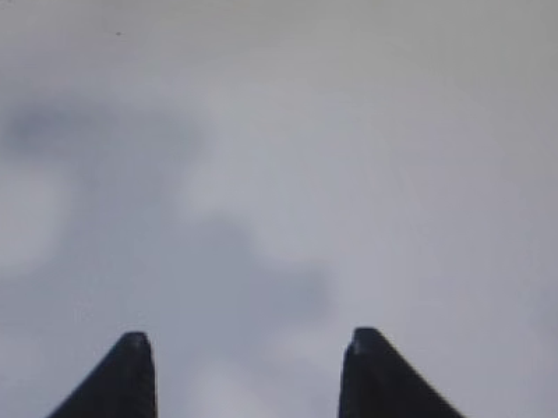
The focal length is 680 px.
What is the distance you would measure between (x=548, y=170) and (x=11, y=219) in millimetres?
272

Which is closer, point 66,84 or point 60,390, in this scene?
point 60,390

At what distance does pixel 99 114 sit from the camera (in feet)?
1.150

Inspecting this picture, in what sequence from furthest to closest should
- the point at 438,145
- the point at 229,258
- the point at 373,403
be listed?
the point at 438,145, the point at 229,258, the point at 373,403

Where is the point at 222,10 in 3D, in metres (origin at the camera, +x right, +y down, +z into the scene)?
(-0.031, -0.109, 0.376)

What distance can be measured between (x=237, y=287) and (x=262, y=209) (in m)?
0.042

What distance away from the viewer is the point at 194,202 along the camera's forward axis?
1.115ft

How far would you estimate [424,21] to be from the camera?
0.384 metres

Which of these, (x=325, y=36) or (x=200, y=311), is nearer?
(x=200, y=311)

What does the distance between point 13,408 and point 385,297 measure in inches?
7.04

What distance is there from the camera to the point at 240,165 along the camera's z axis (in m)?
0.348

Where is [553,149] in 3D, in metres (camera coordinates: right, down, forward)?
(0.143, -0.031, 0.365)

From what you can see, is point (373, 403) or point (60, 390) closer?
point (373, 403)

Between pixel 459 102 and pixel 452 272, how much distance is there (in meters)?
0.094

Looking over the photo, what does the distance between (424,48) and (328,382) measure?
188 millimetres

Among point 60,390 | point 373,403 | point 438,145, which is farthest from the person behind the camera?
point 438,145

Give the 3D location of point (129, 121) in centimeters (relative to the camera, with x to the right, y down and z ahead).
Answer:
(-7.7, -4.5, 35.1)

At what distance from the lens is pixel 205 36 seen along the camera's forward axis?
370mm

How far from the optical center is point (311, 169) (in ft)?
1.151

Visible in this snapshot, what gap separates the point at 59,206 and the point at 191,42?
0.113 m

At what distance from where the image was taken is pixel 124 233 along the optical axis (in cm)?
33.2

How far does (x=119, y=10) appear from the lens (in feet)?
1.214

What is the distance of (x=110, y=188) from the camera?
33.9 centimetres
